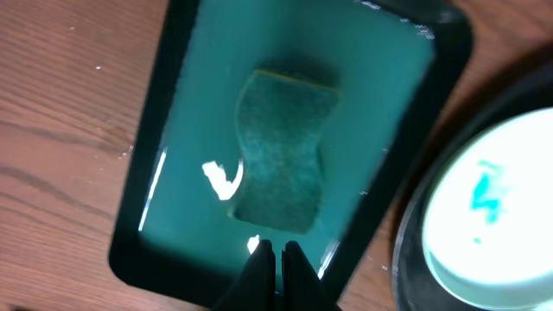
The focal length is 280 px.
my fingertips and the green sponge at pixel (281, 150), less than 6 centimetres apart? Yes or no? No
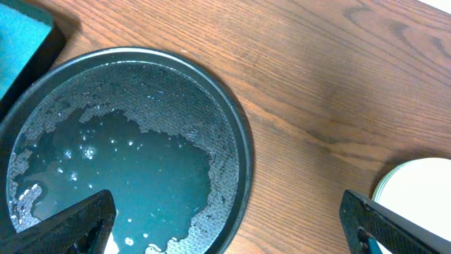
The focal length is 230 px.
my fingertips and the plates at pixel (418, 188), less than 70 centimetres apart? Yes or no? Yes
